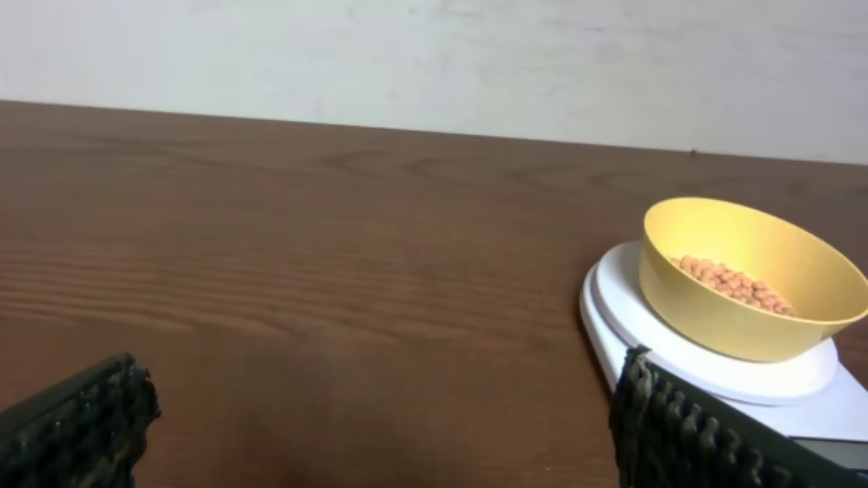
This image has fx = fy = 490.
how far left right up down to get on the white scale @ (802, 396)
In centimeters, please.
23.2 centimetres right; 13.8 centimetres down
By how much, and which way, is the pale yellow bowl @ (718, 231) off to the side of the gripper, in centimeters?
23.0 centimetres right
How far to go forward till I'm level with the pale yellow bowl, in centimeters?
22.8 centimetres
Along the approach vector, what's the offset from the TCP to the white scale, in centimeters?
13.0 centimetres
